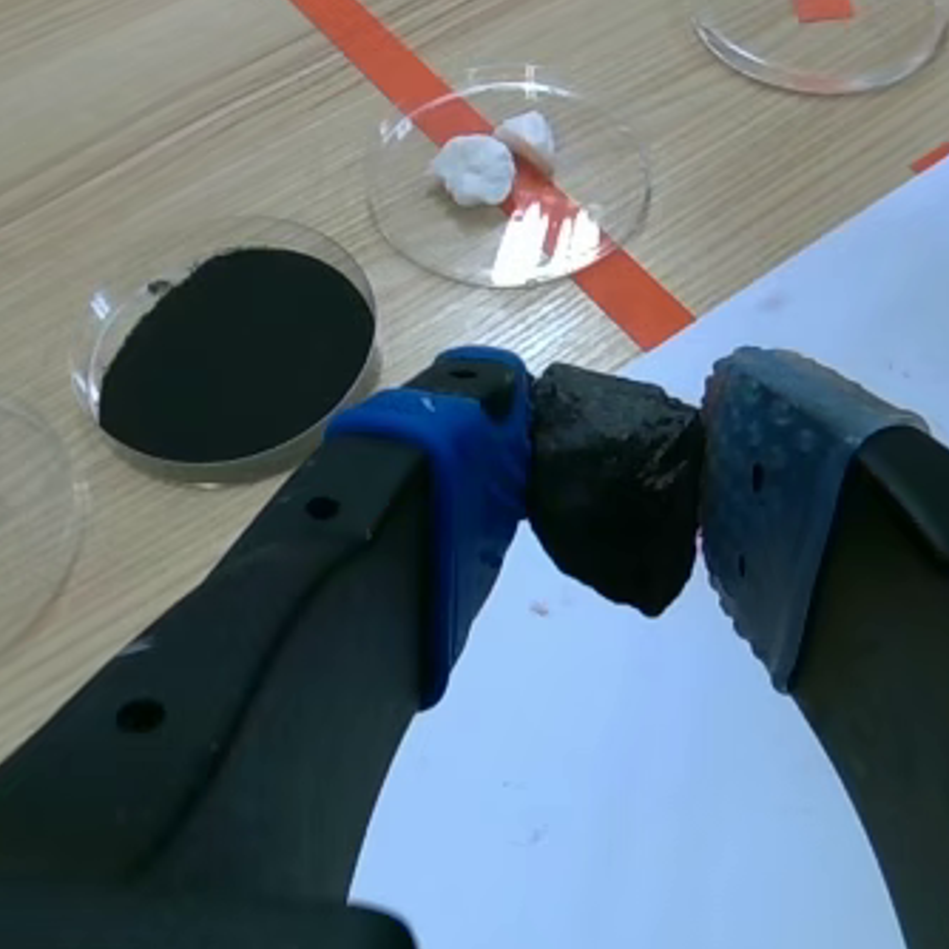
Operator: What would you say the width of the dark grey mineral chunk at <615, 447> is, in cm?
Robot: 2.1
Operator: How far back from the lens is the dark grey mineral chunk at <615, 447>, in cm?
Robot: 13.9
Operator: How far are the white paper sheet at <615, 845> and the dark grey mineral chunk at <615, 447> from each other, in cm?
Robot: 15.0
